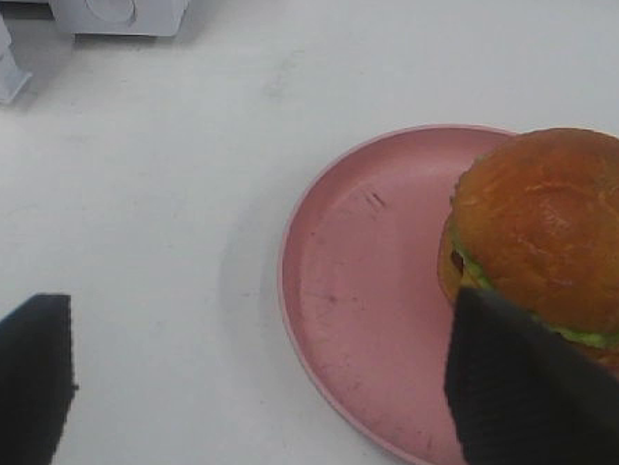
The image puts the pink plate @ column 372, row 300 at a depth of 38.8cm.
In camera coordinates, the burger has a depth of 29.9cm.
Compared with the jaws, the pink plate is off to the right.
